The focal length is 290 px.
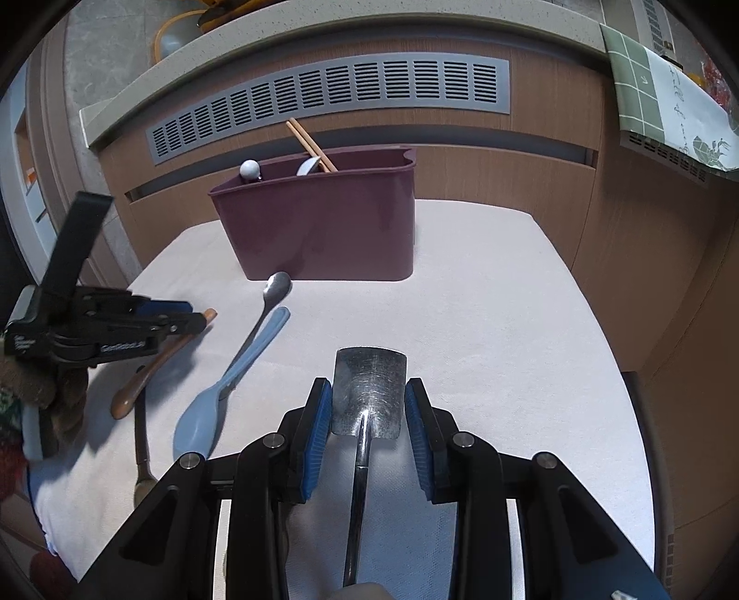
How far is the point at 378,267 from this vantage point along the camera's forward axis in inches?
9.72

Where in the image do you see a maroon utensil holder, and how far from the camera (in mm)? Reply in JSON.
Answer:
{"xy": [324, 222], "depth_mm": 222}

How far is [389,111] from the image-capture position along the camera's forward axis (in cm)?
29.9

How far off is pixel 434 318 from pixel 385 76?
12.11 inches

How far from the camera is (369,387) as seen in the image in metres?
0.123

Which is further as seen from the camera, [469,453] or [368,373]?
[368,373]

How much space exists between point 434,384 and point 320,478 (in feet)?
0.298

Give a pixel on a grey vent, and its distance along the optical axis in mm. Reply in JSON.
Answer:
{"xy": [333, 93], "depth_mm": 290}

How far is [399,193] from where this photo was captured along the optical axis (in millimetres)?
196

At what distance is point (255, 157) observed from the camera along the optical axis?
1.220 feet

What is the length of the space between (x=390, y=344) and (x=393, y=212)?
9.9cm

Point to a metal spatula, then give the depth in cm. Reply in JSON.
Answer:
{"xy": [370, 388], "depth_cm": 12.3}

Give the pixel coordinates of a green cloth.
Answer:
(665, 93)

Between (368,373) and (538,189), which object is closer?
(368,373)

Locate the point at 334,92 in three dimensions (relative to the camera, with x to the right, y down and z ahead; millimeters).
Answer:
(-43, -288, 287)

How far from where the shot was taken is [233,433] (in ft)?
0.520

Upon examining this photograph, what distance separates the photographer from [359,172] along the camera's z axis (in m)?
0.186

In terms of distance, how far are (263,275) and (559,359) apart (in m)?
0.279

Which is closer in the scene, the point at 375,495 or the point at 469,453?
the point at 469,453

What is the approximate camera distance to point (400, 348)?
0.652 ft

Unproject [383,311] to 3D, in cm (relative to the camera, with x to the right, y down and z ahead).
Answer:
(1.3, -0.1, 22.9)
